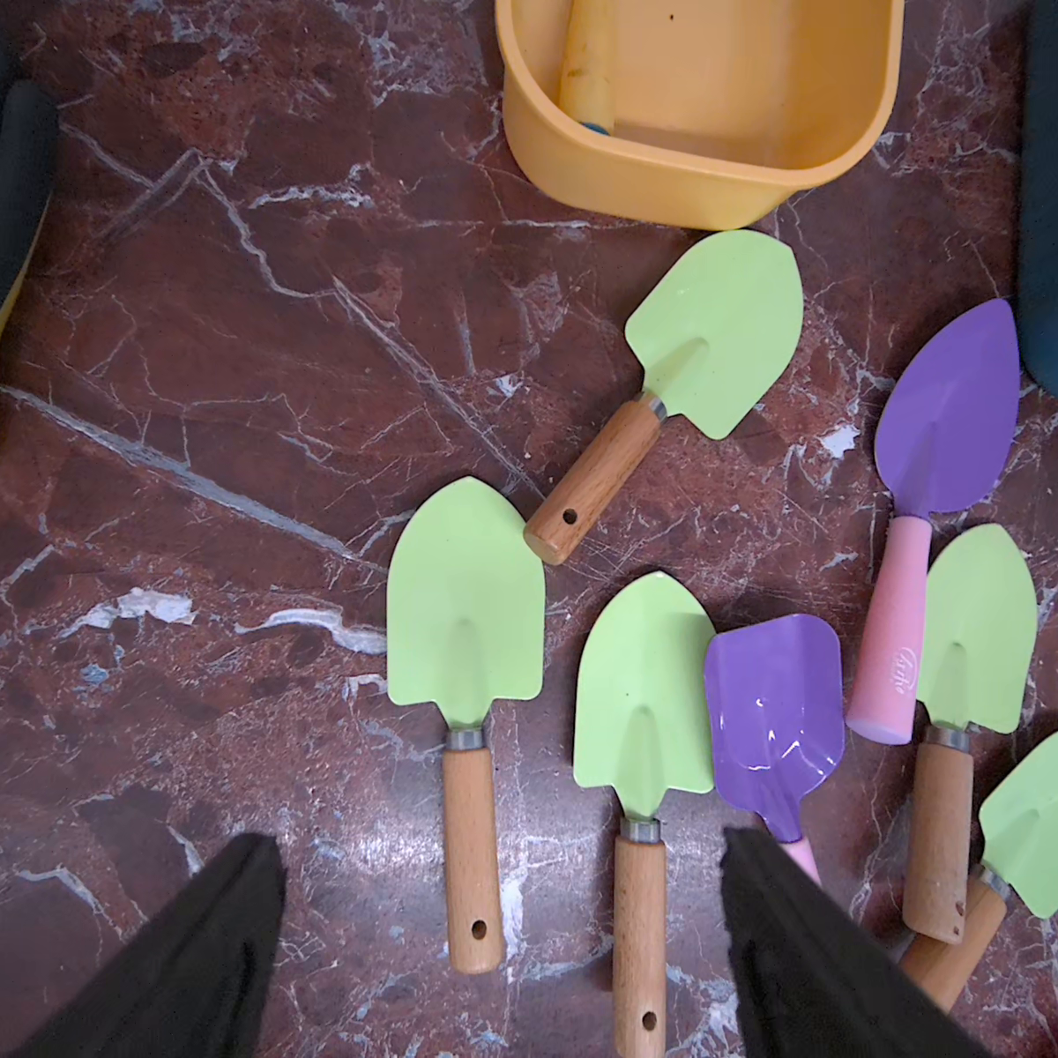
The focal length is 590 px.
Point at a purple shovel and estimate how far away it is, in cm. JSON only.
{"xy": [950, 416], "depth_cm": 30.5}
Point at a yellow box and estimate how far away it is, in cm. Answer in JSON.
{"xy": [750, 85], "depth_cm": 29.6}
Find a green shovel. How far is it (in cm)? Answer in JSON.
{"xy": [468, 600], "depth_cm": 27.5}
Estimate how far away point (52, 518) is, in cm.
25.6
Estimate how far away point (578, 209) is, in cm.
28.9
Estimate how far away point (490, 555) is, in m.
0.275
